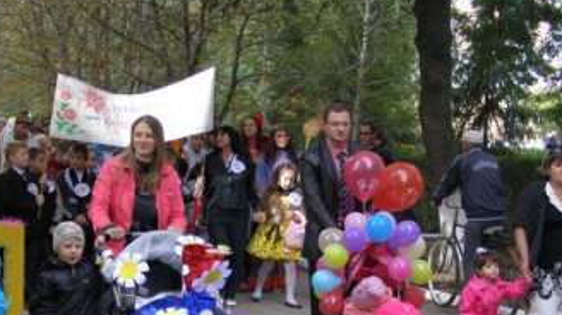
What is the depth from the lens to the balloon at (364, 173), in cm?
829.7
